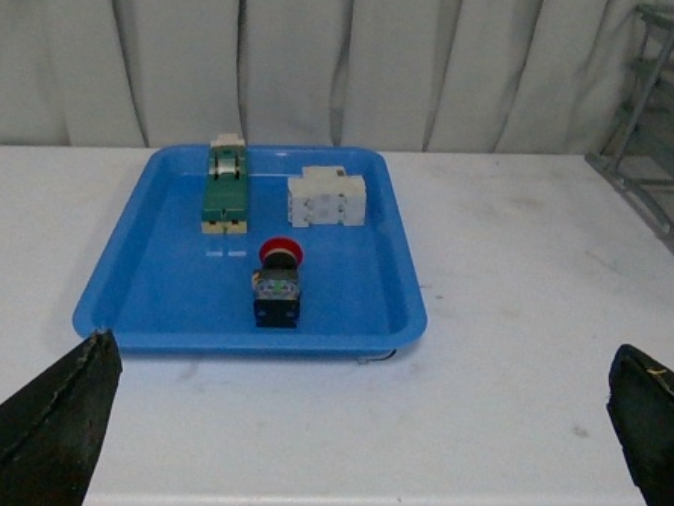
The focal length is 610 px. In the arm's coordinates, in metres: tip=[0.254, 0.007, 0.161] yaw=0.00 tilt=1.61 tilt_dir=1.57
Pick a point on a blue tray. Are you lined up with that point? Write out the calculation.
Blue tray: pixel (165, 293)
Spot straight below the gripper: below the image
Gap right in the image ≈ -0.119 m
Gap up in the image ≈ 0.350 m
Image right, in the arm's axes = (cos(yaw), sin(yaw)) = (cos(0.00), sin(0.00)) = (1.000, 0.000)
Image up, in the arm's axes = (-sin(yaw), cos(yaw)) = (0.000, 1.000)
Move = gap right × image right + gap up × image up = -0.119 × (1.000, 0.000) + 0.350 × (0.000, 1.000) = (-0.119, 0.350) m
Target = tip + move = (0.254, 0.007) + (-0.119, 0.350) = (0.135, 0.357) m
Distance to move = √((-0.119)² + 0.350²) = 0.370 m
Lined up (within 0.02 m)? 0.370 ≥ 0.02, so no
